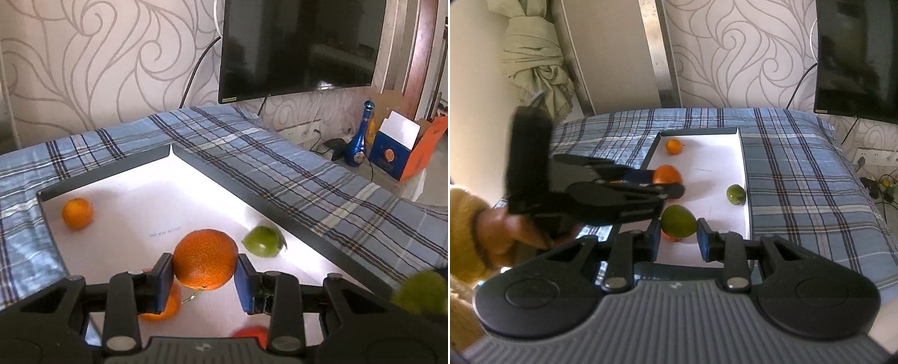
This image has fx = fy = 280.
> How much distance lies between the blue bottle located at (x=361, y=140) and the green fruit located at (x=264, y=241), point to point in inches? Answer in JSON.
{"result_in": 44.6}
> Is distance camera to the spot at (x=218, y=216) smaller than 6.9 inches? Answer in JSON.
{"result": false}
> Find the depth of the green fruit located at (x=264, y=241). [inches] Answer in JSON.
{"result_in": 9.4}
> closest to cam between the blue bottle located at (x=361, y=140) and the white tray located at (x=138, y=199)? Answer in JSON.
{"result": "white tray"}
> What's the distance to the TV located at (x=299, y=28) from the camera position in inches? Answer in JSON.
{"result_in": 27.1}
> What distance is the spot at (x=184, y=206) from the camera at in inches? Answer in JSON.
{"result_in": 11.9}
